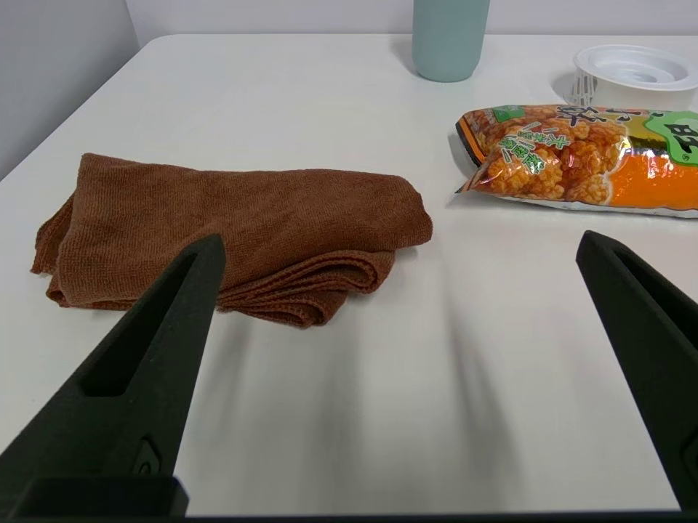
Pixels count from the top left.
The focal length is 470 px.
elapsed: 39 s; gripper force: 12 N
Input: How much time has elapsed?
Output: 39 seconds have elapsed.
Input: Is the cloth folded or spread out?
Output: Folded, a bit loosely
Input: What's the range from the camera to the point at (634,163)?
Output: 0.264 m.
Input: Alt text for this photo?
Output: A gripper's view of a white table with a brown cloth, an orange snack bag, a pale teal cup-like object and a round white item.
Input: farther from camera: the table at (350,407) or the surface at (162,331)?
Output: The table at (350,407).
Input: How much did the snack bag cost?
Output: I can't tell the snack bag's price from the photo.
